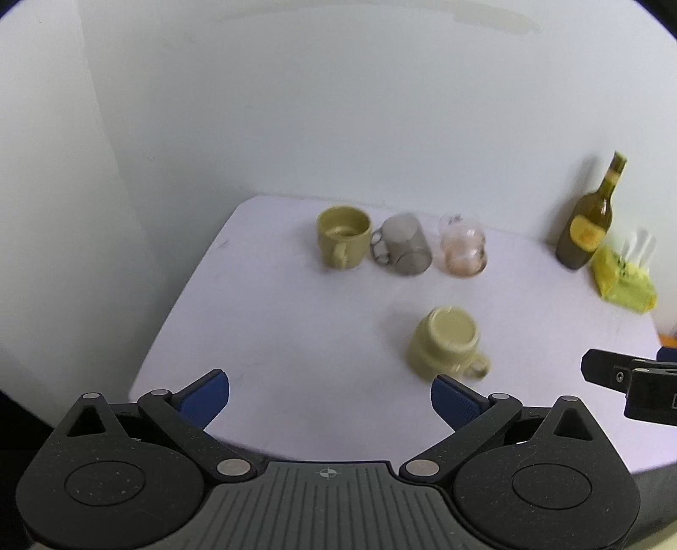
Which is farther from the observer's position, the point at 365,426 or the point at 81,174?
the point at 81,174

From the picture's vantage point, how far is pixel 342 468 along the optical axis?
0.199 feet

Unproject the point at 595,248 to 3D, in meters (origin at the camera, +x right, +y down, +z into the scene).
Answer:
(0.535, -0.097, 0.473)

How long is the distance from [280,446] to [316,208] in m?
0.475

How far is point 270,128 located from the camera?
0.531 m

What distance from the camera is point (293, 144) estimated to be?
0.551 m

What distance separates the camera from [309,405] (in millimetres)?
370

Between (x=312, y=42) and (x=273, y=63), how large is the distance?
7.9 centimetres

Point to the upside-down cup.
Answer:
(447, 341)

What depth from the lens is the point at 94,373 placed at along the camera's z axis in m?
0.666

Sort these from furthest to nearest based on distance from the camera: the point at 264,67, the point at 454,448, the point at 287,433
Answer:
1. the point at 264,67
2. the point at 287,433
3. the point at 454,448

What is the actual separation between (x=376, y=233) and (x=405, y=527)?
53.7 cm

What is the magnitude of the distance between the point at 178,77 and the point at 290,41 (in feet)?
0.768

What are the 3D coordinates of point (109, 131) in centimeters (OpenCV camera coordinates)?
(-52.9, -39.3, 53.9)

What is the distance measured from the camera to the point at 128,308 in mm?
783

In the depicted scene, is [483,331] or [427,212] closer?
[483,331]

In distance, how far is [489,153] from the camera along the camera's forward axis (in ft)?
1.599

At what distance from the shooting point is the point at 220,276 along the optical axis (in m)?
0.514
